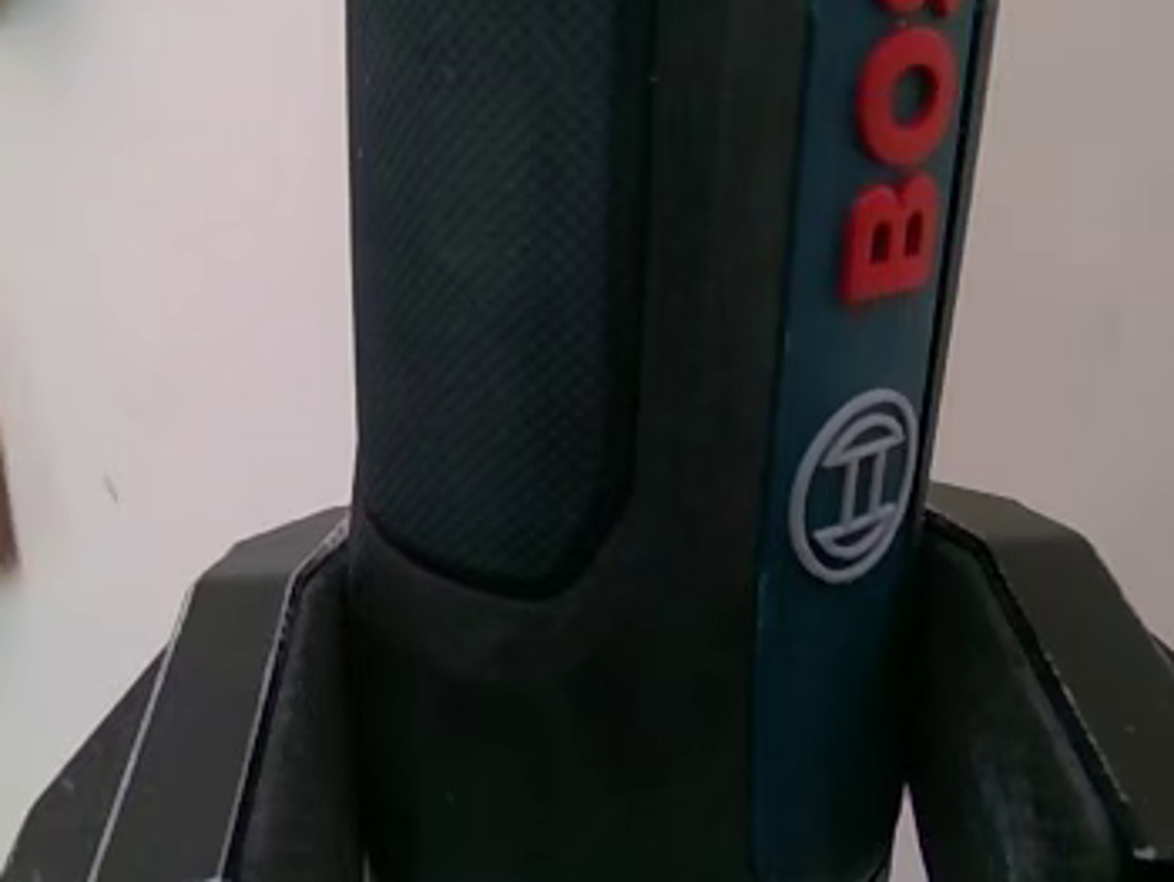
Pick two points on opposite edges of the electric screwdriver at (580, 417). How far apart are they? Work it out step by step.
Actual size: about 3.3 cm
Endpoints: (360, 417), (930, 417)
Apparent size = 930 - 360 = 570 px
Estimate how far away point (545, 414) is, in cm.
7.0
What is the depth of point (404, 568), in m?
0.079
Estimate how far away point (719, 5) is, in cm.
6.2
